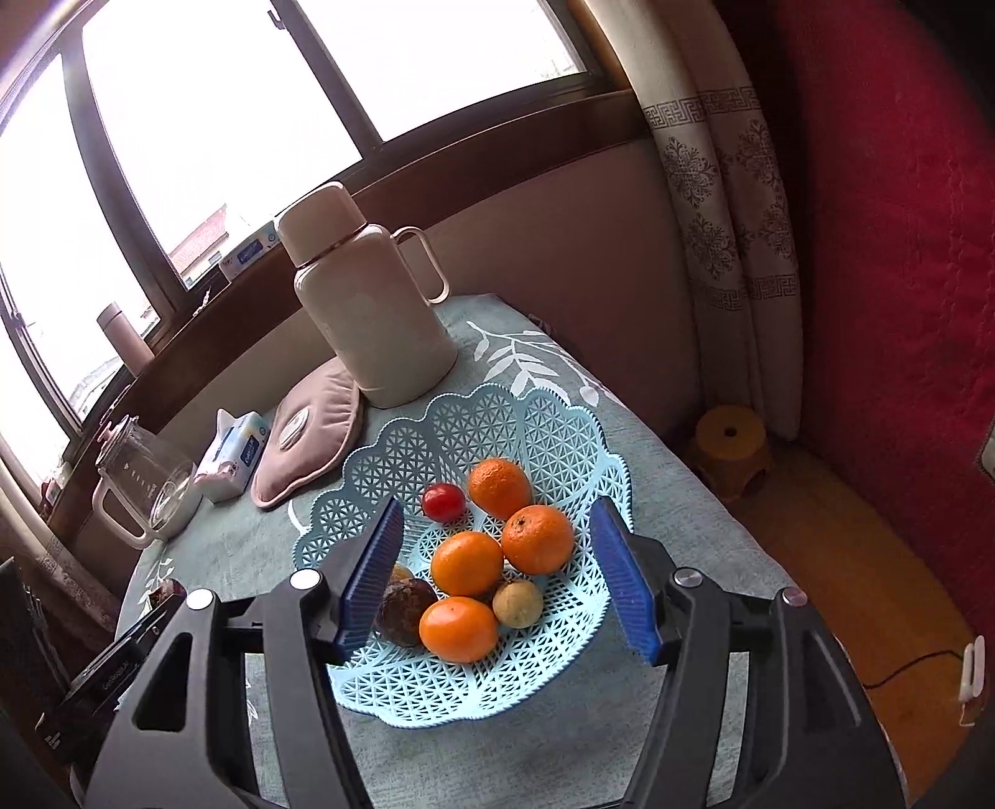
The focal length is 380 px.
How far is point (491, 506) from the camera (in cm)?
22.6
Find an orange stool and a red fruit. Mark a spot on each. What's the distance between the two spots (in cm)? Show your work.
Orange stool: pixel (731, 448), depth ≈ 80.7 cm
Red fruit: pixel (443, 501), depth ≈ 24.9 cm
Gap in the image plane ≈ 62.0 cm
Depth gap = 80.7 - 24.9 = 55.8 cm
Straight-line distance = √(gap in the image plane² + depth gap²) = √(62.0² + 55.8²) = 83.4 cm
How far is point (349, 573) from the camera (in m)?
0.081
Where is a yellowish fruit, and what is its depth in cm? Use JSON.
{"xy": [518, 602], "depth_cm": 17.4}
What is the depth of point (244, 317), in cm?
54.5
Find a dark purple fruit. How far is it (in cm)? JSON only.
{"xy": [405, 610], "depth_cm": 18.8}
